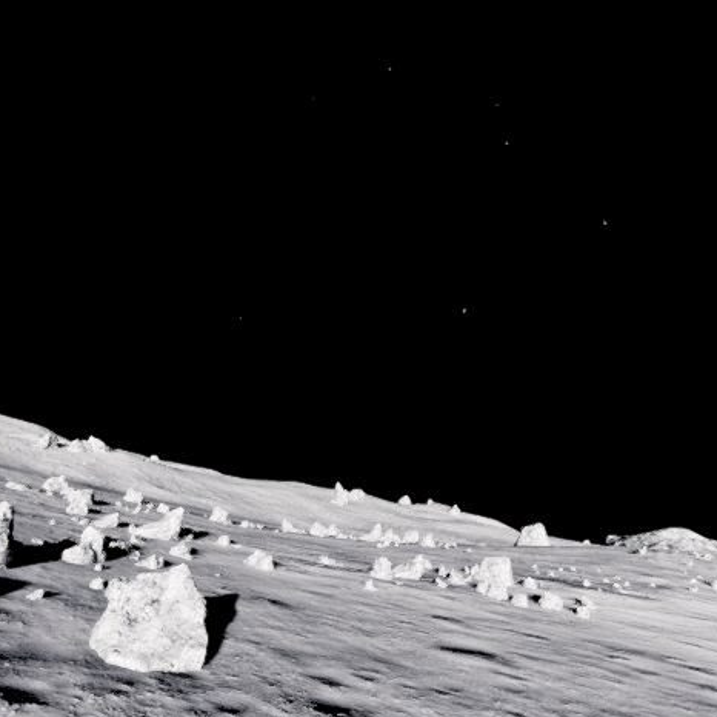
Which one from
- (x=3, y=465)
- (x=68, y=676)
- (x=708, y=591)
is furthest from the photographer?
(x=3, y=465)

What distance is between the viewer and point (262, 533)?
2939 centimetres

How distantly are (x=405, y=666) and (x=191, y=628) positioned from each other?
3.98m

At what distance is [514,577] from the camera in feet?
76.7

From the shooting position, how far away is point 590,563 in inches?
1265

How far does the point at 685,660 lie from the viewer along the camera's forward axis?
13.4 m

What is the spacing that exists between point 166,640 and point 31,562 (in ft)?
20.9

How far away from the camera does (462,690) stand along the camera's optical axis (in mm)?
7958

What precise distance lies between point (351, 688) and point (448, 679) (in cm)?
231

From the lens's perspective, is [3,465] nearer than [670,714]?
No

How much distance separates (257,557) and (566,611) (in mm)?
11196

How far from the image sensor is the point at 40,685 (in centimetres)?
503

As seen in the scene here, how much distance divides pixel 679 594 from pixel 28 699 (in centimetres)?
3052

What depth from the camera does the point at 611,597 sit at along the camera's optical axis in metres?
22.0

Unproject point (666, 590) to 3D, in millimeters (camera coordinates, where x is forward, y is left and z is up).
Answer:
(26604, -16403, -12598)

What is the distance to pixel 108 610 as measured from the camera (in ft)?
22.8

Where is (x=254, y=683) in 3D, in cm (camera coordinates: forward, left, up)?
(641, 145, -453)

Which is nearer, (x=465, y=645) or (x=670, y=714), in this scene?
(x=670, y=714)

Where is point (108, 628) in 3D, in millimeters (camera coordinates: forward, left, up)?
(6545, 3579, -3886)

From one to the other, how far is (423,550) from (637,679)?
21278 mm

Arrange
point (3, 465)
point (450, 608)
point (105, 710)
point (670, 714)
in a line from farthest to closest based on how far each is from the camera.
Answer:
point (3, 465), point (450, 608), point (670, 714), point (105, 710)

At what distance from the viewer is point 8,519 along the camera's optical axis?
985 centimetres

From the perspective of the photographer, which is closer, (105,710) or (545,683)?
(105,710)
